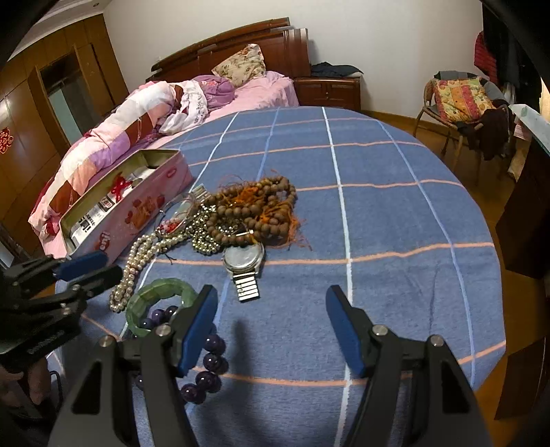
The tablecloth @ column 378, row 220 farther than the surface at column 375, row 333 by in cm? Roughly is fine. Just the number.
9

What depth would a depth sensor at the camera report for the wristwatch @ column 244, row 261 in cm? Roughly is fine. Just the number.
16

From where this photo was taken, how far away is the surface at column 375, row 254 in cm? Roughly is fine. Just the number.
14

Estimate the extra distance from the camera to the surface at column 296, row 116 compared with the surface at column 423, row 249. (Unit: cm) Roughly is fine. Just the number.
21

